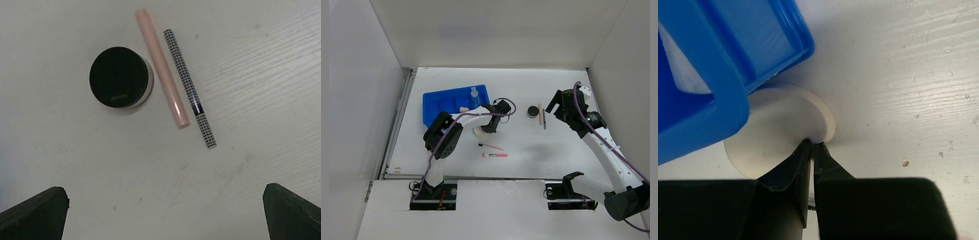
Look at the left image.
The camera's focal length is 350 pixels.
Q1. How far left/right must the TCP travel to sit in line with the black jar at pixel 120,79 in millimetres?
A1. left 49

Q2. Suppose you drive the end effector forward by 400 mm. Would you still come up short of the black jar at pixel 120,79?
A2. No.

